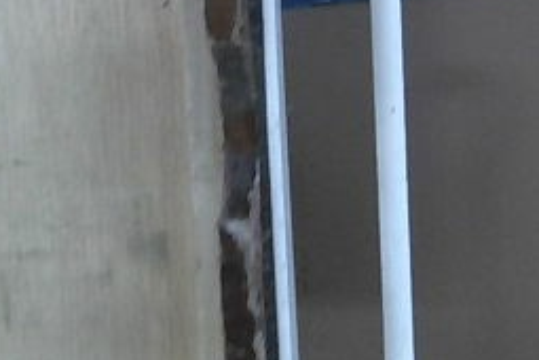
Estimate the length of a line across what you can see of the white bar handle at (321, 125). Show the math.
True span ≈ 3.5 cm
Endpoints: (266, 127), (404, 122)
Span in the image = √((404 - 266)² + (127 - 122)²) = 138 px
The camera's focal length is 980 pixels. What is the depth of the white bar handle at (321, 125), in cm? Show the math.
Depth = focal length × true span / span in the image = 980 × 3.5 / 138 = 24.9 cm
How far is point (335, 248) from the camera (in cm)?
38.9
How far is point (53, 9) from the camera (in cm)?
29.2
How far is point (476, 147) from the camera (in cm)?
37.3
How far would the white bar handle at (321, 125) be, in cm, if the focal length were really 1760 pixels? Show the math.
Depth = focal length × true span / span in the image = 1760 × 3.5 / 138 = 44.6 cm
